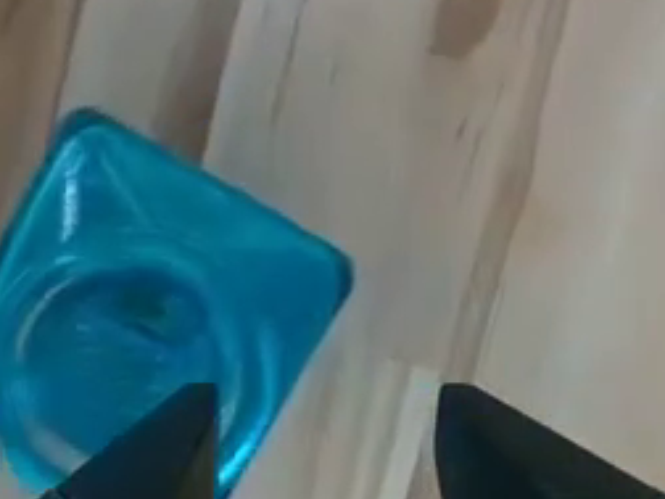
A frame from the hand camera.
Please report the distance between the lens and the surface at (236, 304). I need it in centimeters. 15.9 centimetres.
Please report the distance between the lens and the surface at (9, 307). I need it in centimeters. 15.3 centimetres.
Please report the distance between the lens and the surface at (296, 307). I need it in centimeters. 16.3 centimetres.
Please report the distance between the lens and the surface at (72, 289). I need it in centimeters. 15.3 centimetres.
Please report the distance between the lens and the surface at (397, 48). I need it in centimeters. 26.1 centimetres.
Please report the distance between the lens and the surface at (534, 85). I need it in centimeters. 26.9 centimetres.
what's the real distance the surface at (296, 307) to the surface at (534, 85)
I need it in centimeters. Approximately 14.0 centimetres.
